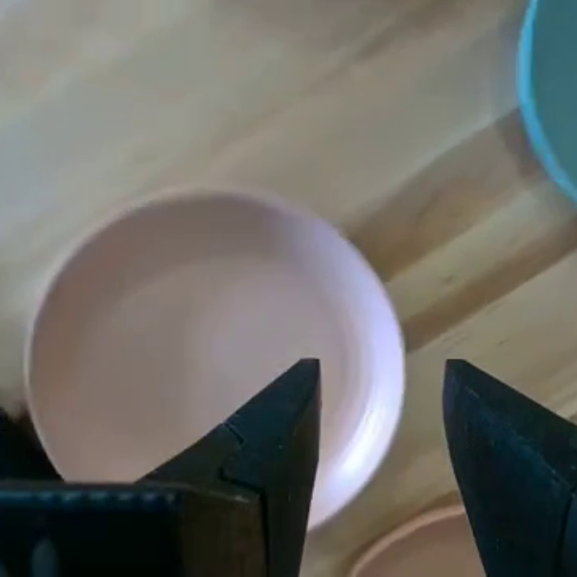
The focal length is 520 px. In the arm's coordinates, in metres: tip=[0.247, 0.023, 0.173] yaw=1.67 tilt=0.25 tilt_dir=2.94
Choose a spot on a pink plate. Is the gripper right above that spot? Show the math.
Pink plate: at (215, 287)
Spot straight below the gripper: (337, 292)
Offset right in the picture ≈ -0.067 m
Offset up in the picture ≈ 0.003 m
Picture right, in the arm's axes = (cos(yaw), sin(yaw)) = (cos(1.67), sin(1.67)) = (-0.099, 0.995)
Picture up, in the arm's axes = (-sin(yaw), cos(yaw)) = (-0.995, -0.099)
Move = offset right × picture right + offset up × picture up = -0.067 × (-0.099, 0.995) + 0.003 × (-0.995, -0.099) = (0.004, -0.067) m
New position = tip + move = (0.247, 0.023) + (0.004, -0.067) = (0.251, -0.044) m
Length of the move = √(0.004² + (-0.067)²) = 0.067 m
Lined up (within 0.02 m)? 0.067 ≥ 0.02, so no
